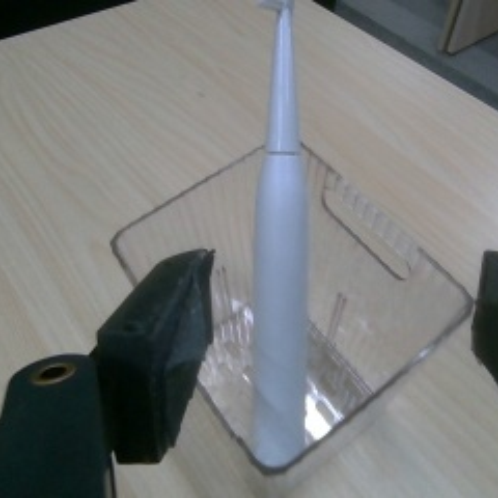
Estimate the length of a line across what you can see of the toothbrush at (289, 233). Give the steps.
Real size ≈ 2.3 cm
Endpoints: (256, 233), (308, 233)
Apparent size = 308 - 256 = 52 px
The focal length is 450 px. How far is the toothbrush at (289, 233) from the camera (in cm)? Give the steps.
Distance = focal length · real size / apparent size = 450 · 2.3 / 52 = 19.9 cm
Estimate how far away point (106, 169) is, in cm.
34.3
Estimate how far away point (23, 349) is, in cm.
25.4
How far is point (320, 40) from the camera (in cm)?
47.6
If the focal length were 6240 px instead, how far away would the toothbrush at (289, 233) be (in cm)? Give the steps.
Distance = focal length · real size / apparent size = 6240 · 2.3 / 52 = 276.0 cm
